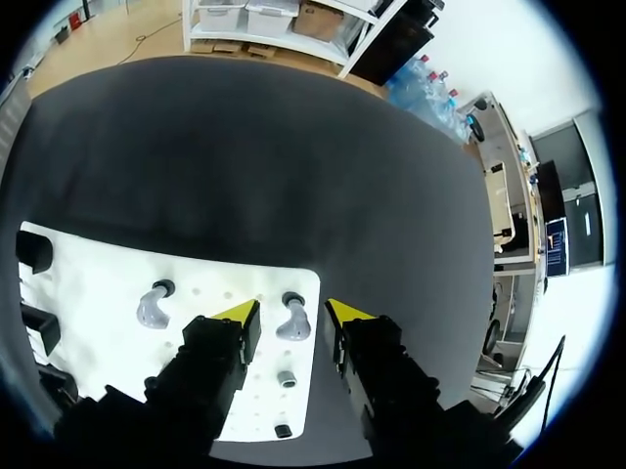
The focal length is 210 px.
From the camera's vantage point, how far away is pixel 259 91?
14.4 cm

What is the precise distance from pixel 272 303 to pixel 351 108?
0.181 meters

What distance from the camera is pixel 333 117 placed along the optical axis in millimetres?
162

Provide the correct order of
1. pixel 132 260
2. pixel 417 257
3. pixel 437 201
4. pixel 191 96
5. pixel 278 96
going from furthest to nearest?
1. pixel 437 201
2. pixel 417 257
3. pixel 278 96
4. pixel 191 96
5. pixel 132 260

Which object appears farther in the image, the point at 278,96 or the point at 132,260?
the point at 278,96

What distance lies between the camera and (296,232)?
13.7cm

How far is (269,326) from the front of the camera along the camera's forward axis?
0.116 meters

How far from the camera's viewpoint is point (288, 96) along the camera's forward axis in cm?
15.1

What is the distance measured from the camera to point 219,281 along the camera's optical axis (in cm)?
11.1

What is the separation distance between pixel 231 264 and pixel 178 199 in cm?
5.4

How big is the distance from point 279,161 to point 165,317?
120mm

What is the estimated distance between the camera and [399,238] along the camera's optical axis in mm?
165

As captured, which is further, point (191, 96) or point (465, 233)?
point (465, 233)

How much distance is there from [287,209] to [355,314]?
0.079m

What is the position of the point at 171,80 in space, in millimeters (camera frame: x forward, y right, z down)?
(120, -113, -130)

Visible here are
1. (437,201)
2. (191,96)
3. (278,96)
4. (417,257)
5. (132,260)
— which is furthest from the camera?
(437,201)

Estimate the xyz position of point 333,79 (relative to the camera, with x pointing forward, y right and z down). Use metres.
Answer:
(0.173, 0.034, -0.154)

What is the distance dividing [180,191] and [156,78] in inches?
4.88

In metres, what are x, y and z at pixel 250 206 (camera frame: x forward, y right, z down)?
(0.129, -0.032, -0.014)

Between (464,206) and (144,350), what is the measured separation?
1.200 feet

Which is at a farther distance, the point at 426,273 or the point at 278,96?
the point at 426,273

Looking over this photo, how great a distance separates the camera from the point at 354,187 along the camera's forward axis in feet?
0.514

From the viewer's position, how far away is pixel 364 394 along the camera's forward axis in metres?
0.049
